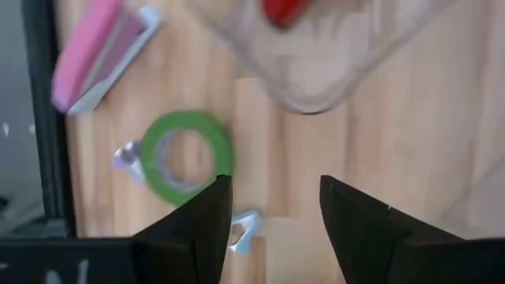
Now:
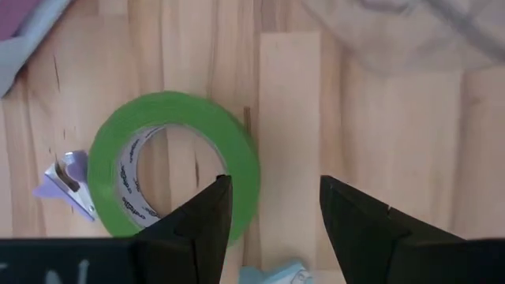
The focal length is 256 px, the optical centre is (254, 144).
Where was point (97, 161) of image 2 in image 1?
[145, 147]
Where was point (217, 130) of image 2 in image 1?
[209, 133]
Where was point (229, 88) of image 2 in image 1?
[218, 109]
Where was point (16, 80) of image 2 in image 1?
[101, 101]
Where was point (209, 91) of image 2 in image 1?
[208, 111]
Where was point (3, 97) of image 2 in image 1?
[93, 110]
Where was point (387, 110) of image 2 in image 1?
[306, 124]
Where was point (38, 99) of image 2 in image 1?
[112, 111]
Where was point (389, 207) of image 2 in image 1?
on the gripper
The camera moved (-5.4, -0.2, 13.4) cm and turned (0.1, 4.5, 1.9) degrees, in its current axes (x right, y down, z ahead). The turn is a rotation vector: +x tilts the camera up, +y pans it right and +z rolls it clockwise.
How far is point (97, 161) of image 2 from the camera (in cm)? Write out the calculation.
Same point in image 1: (145, 147)
Lens distortion: small
With the camera's turn undone = (145, 147) rotated by (-0.1, -4.5, -1.9) degrees = (121, 152)
Parallax in x = 121 - 97 = 24 px
Pixels from centre = 121 - 254 = -133 px
Depth = (focal length · move right - pixels from centre · move ahead) / parallax = (256 · (-5.4) - (-133) · 13.4) / 24 = (-1382.4 - (-1782.2)) / 24 = 399.8 / 24 = 16.7 cm
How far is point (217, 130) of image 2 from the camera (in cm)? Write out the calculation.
Same point in image 1: (209, 133)
Lens distortion: small
With the camera's turn undone = (209, 133) rotated by (-0.1, -4.5, -1.9) degrees = (188, 135)
Parallax in x = 188 - 217 = -29 px
Pixels from centre = 188 - 254 = -66 px
Depth = (focal length · move right - pixels from centre · move ahead) / parallax = (256 · (-5.4) - (-66) · 13.4) / (-29) = (-1382.4 - (-884.4)) / (-29) = -498 / (-29) = 17.2 cm
